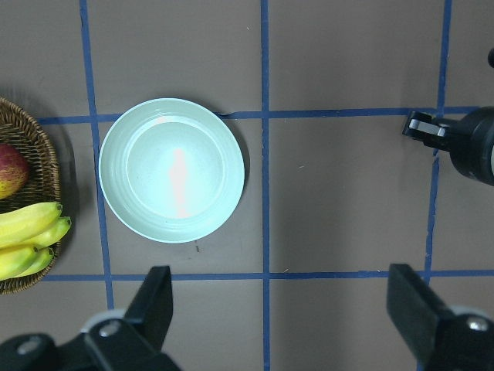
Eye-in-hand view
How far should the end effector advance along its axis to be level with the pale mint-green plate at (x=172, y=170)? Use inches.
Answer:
13.7
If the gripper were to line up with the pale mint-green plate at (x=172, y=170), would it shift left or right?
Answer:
left
